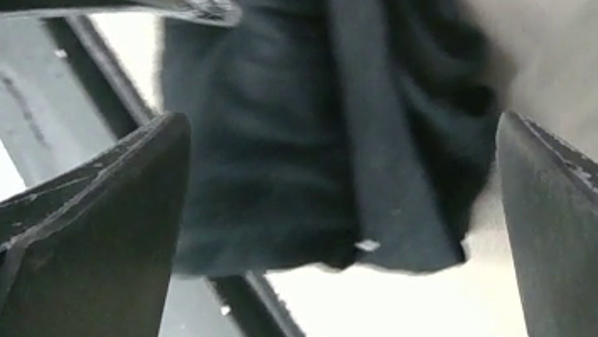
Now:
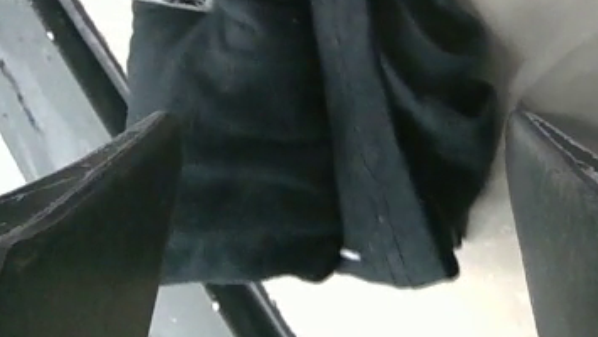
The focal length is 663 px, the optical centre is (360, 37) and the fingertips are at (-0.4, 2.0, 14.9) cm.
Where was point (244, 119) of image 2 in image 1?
[270, 124]
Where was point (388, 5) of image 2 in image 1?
[400, 18]
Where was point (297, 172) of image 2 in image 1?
[319, 171]
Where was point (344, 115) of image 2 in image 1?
[362, 118]
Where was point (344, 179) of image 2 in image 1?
[362, 176]
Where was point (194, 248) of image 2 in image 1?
[218, 244]
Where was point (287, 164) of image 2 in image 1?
[310, 164]
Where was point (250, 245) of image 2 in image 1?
[277, 239]
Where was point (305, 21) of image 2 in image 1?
[325, 34]
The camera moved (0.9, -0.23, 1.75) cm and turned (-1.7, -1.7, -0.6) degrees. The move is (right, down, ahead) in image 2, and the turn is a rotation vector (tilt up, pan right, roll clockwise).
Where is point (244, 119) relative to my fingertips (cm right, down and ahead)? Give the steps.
Match in image 1: (270, 124)
Lens distortion: small
With the camera's turn undone = (270, 124) rotated by (1.7, 1.7, 0.6) degrees = (289, 103)
Parallax in x = 289 - 244 = 45 px
Pixels from centre = 289 - 360 = -71 px
Depth = (focal length * move right - pixels from centre * move ahead) / parallax = (663 * 0.9 - (-71) * 1.75) / 45 = (596.7 - (-124.25)) / 45 = 720.95 / 45 = 16.0 cm
Right of the camera = (x - centre x) * depth / focal length = (244 - 360) * 16.0 / 663 = -2.8 cm
Down from the camera = (y - centre y) * depth / focal length = (119 - 37) * 16.0 / 663 = 2.0 cm
From the fingertips = (right, down, depth) - fingertips = (-2.8, 2.0, 16.0) - (-0.4, 2.0, 14.9) = (-2.4, 0.0, 1.1) cm
Between the fingers? maybe
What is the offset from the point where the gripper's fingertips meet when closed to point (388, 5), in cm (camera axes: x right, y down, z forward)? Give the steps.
Match in image 1: (400, 18)
Lens distortion: small
With the camera's turn undone = (400, 18) rotated by (1.7, 1.7, 0.6) degrees = (420, -1)
Parallax in x = 420 - 388 = 32 px
Pixels from centre = 420 - 360 = 60 px
Depth = (focal length * move right - pixels from centre * move ahead) / parallax = (663 * 0.9 - 60 * 1.75) / 32 = (596.7 - 105) / 32 = 491.7 / 32 = 15.4 cm
Right of the camera = (x - centre x) * depth / focal length = (388 - 360) * 15.4 / 663 = 0.7 cm
Down from the camera = (y - centre y) * depth / focal length = (5 - 37) * 15.4 / 663 = -0.7 cm
From the fingertips = (right, down, depth) - fingertips = (0.7, -0.7, 15.4) - (-0.4, 2.0, 14.9) = (1.1, -2.7, 0.5) cm
Between the fingers? no
